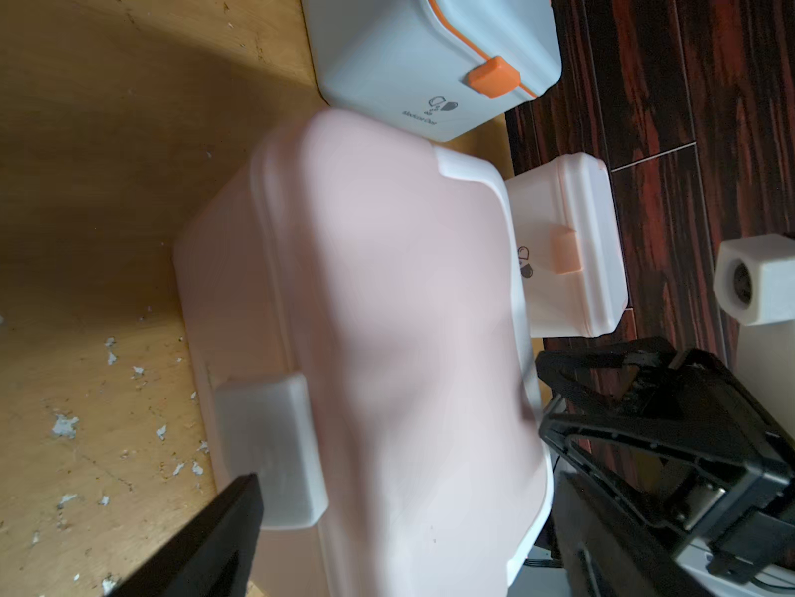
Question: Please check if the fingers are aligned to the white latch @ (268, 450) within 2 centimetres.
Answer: No.

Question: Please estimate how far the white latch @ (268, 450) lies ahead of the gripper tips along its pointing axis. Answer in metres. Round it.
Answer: About 0.02 metres along the axis.

